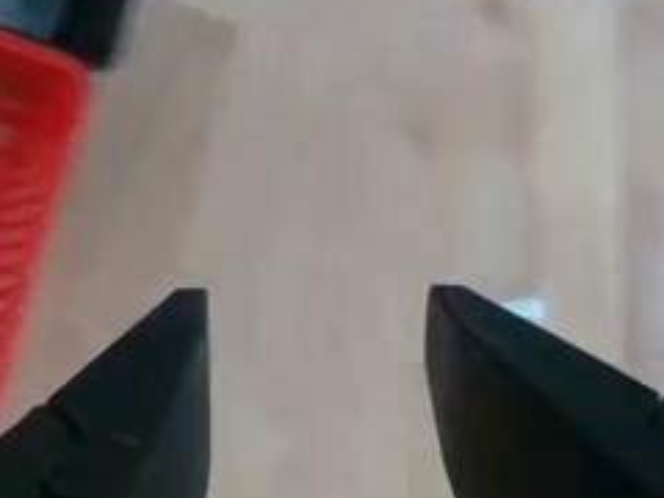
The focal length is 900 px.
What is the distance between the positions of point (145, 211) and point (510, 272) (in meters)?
0.149

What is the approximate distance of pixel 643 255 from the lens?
1.322 feet

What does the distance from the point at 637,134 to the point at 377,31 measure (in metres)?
0.137

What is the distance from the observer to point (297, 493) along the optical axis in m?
0.294

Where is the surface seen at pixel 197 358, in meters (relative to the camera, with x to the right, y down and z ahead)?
(-0.013, 0.011, 0.088)

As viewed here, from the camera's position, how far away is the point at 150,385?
0.079 meters

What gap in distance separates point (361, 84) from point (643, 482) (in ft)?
1.012

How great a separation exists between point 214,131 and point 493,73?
14.1 cm

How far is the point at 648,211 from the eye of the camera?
1.360ft

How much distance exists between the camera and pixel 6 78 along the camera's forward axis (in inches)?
9.63

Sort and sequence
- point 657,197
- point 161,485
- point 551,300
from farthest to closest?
1. point 657,197
2. point 551,300
3. point 161,485

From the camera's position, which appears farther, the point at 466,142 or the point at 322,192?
the point at 466,142

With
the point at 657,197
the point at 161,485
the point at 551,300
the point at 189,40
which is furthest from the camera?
the point at 657,197

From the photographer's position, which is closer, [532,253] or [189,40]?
[189,40]

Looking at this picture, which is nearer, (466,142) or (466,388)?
(466,388)

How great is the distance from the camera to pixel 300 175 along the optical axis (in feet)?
1.096

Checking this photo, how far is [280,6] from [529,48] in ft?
0.409

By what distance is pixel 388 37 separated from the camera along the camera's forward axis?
37.8 centimetres

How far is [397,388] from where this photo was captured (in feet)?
1.063

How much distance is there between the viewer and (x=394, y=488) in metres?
0.311

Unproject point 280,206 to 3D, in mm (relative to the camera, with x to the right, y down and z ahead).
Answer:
(-19, -16, 326)

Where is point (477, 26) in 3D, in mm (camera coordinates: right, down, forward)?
(64, -100, 404)

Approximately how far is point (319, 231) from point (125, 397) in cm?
25.5
